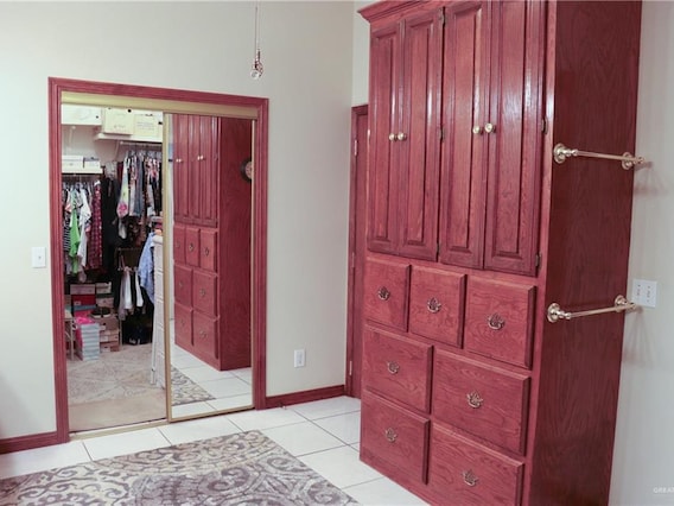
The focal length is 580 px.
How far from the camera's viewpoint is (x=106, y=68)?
348cm

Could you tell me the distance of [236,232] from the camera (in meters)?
4.12

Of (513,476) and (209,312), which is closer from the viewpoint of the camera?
(513,476)

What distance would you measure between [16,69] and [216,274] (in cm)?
170

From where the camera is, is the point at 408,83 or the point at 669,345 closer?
the point at 669,345

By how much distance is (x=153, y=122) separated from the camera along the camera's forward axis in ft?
12.3

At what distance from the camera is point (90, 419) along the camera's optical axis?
3738mm

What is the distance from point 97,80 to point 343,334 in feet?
7.99

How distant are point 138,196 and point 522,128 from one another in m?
2.55

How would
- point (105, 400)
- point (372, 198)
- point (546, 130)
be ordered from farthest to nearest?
point (105, 400)
point (372, 198)
point (546, 130)

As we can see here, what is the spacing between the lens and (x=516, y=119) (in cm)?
237

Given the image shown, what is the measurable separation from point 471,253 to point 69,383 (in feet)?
8.60

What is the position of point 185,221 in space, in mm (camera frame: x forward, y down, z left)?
(3903, -209, 1007)

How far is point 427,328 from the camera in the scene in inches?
112

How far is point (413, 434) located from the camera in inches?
115

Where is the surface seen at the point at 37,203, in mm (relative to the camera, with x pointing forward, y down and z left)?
(3334, -280, 1701)

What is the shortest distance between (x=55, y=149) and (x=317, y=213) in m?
1.77

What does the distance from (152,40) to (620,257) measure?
9.54 ft

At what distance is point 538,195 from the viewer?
231cm

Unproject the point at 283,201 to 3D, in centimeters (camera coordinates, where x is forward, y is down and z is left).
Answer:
(414, -37, 38)

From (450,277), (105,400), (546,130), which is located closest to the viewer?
(546,130)

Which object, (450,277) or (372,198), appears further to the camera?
(372,198)

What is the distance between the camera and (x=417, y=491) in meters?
2.95
